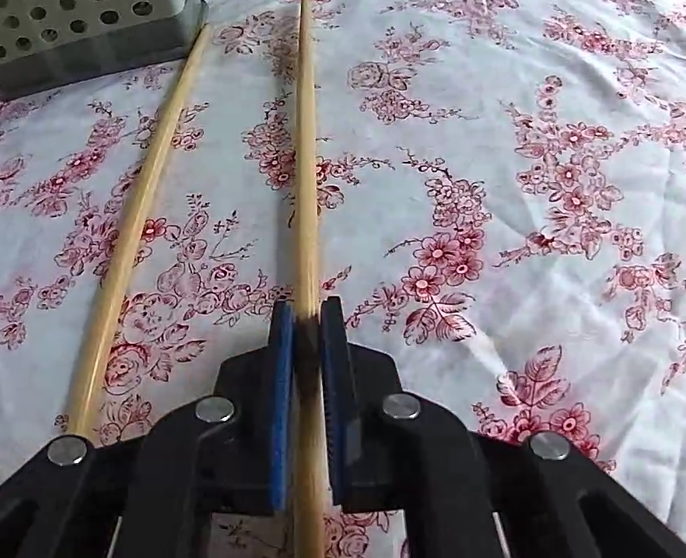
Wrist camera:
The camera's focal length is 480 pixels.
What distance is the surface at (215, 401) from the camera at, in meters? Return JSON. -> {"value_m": 0.084}
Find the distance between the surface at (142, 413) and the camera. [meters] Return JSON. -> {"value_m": 0.125}
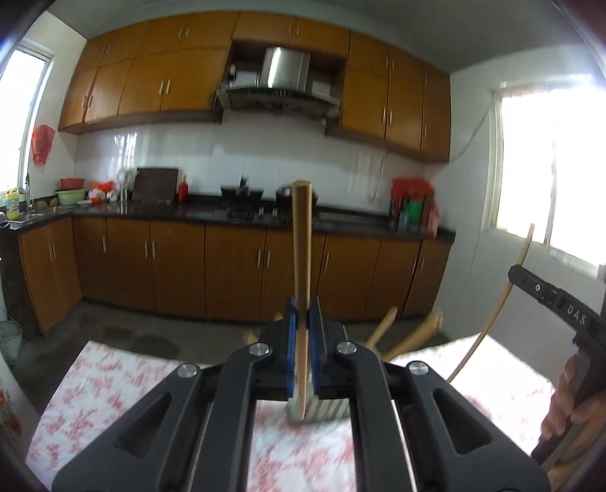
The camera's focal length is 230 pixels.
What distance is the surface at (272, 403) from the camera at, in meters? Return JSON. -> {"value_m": 0.363}
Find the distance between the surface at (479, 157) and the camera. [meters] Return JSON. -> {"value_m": 1.395}
